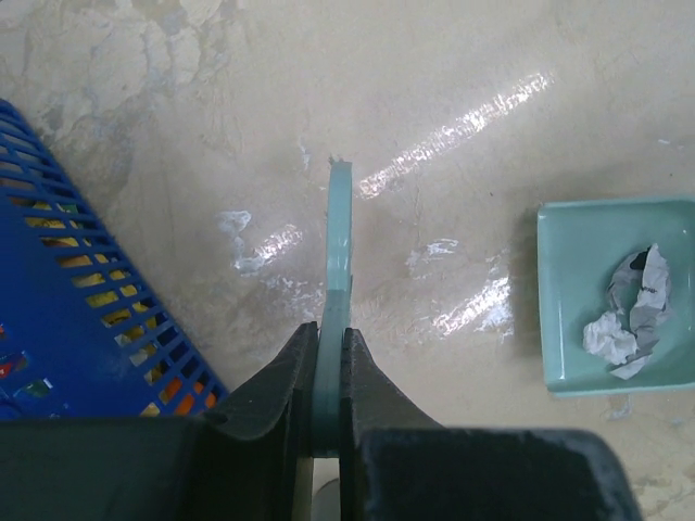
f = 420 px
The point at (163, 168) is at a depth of 35 cm.
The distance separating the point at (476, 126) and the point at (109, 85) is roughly 30 cm.
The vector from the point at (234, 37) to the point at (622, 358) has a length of 40 cm.
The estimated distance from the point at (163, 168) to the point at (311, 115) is 13 cm.
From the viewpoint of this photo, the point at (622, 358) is 34 cm away.
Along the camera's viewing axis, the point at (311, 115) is 34 cm out.
